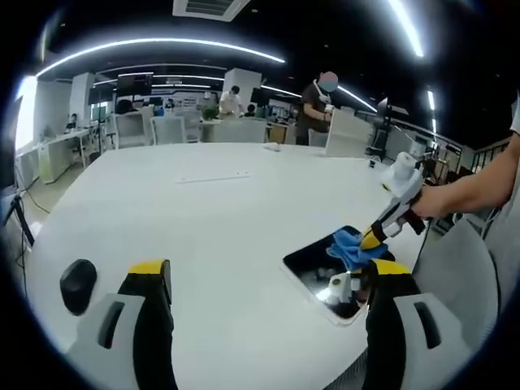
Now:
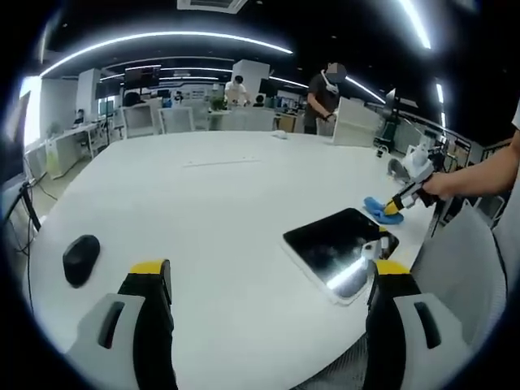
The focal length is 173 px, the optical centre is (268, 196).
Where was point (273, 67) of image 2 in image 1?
[265, 75]
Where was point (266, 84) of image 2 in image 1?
[258, 93]
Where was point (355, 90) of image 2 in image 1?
[346, 99]
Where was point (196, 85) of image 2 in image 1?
[188, 93]
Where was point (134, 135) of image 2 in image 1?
[126, 144]
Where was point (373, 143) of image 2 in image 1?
[365, 153]
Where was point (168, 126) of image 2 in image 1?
[160, 135]
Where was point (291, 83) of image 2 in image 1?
[282, 92]
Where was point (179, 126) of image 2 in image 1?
[170, 136]
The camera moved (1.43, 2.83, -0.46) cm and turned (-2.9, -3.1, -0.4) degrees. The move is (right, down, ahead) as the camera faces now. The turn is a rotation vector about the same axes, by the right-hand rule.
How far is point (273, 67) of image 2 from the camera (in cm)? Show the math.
Match in image 1: (265, 75)
Lens distortion: too large to triangulate
Depth by eye ≈ 405.3 cm
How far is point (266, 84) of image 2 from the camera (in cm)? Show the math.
Match in image 1: (258, 93)
Lens distortion: too large to triangulate
Depth by eye ≈ 365.2 cm
